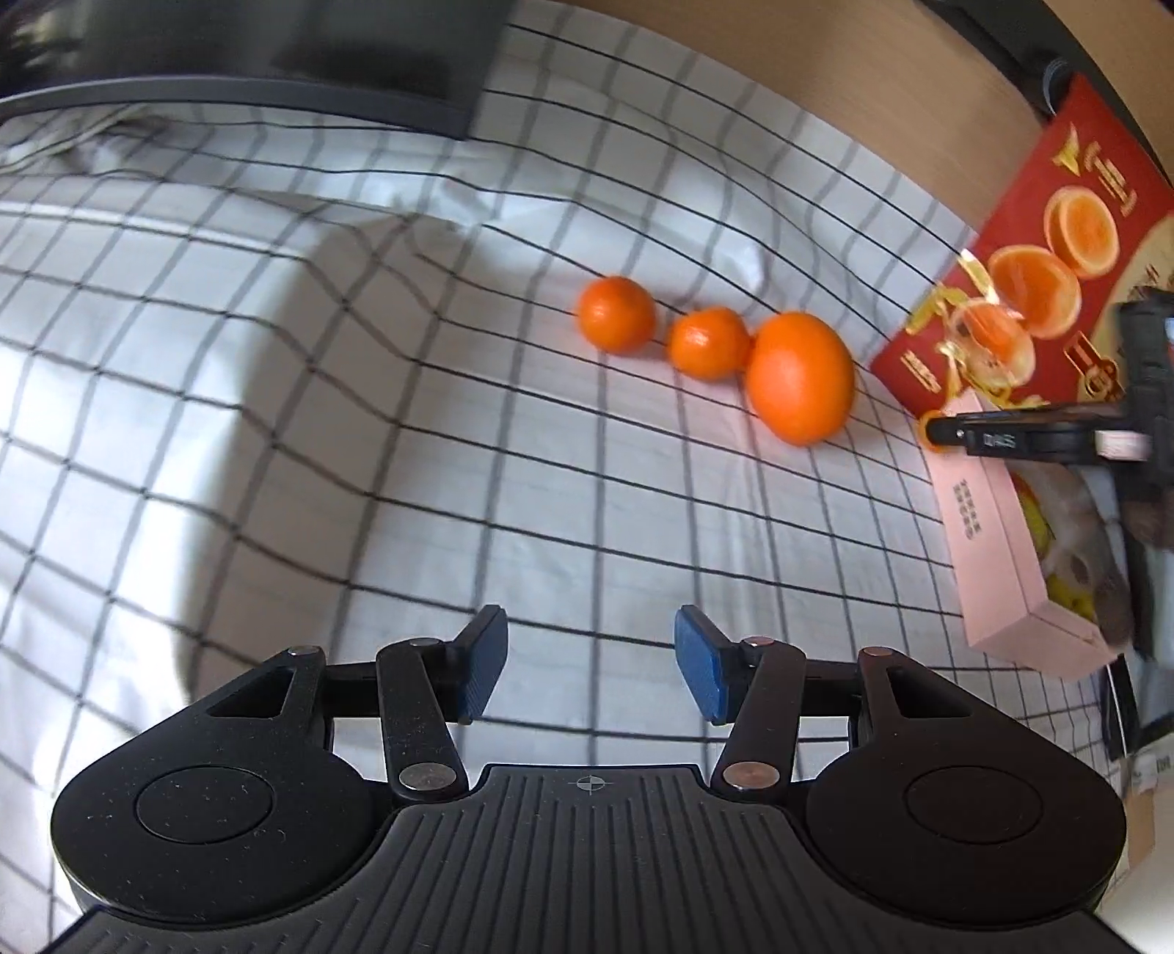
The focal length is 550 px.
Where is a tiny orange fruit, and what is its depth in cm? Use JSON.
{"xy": [617, 312], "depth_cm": 28.7}
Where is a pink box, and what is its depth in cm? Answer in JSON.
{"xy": [1012, 621], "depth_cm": 25.7}
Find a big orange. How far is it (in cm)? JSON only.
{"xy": [800, 376], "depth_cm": 28.2}
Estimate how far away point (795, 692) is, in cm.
8.0
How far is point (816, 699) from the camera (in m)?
0.09
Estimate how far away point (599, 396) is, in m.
0.29
